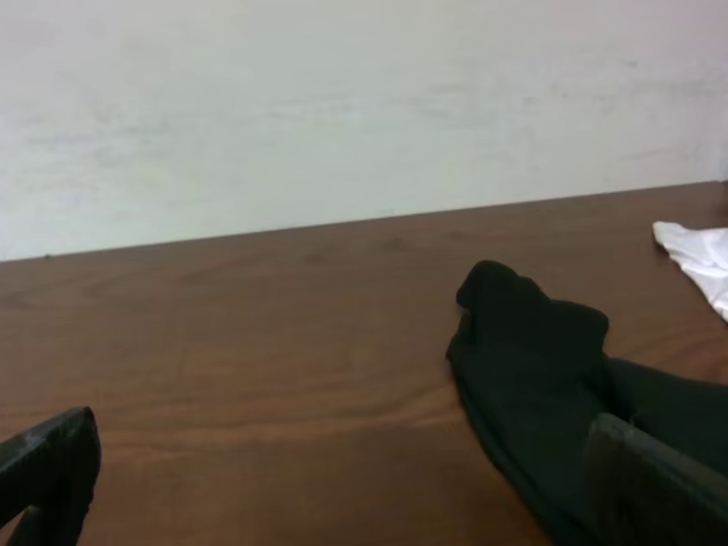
The z-distance from the camera to pixel [288, 382] is 37.1 cm.
In camera coordinates, pixel [470, 457] has a depth of 30.3 cm.
Of pixel [557, 332] and pixel [167, 67], the camera is closer to pixel [557, 332].
The Euclidean distance from pixel [557, 332] to pixel [167, 67] measures 46.2 cm.
The distance from the camera to pixel [126, 272] is 54.5 cm.
In this image, the depth of pixel [323, 166] is roughly 58.7 cm.
In this image, the depth of pixel [160, 203] is roughly 58.2 cm.
